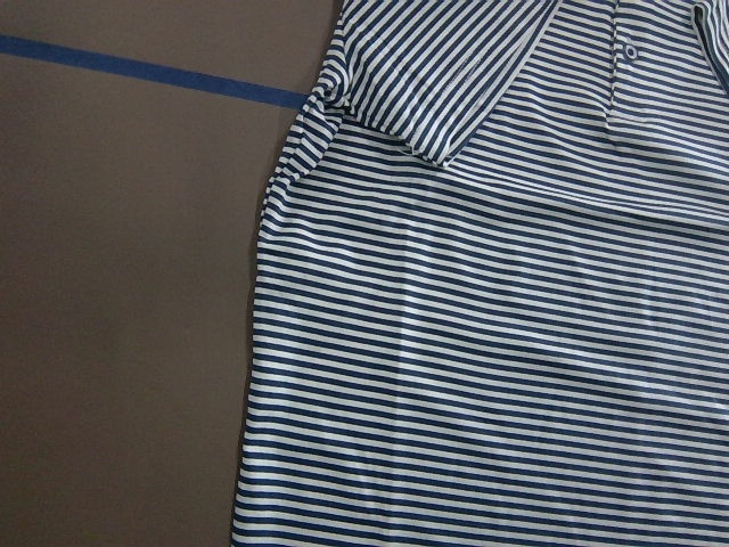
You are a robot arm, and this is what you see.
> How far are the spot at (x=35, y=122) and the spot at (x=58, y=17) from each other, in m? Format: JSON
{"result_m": 0.060}
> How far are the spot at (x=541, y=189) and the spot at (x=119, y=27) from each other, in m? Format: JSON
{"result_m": 0.256}
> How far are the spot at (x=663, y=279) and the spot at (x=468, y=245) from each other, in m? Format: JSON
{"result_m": 0.127}
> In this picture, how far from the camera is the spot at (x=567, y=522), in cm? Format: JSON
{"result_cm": 29.6}
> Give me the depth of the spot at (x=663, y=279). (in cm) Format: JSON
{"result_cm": 32.6}
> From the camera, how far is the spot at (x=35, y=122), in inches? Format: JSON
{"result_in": 10.8}
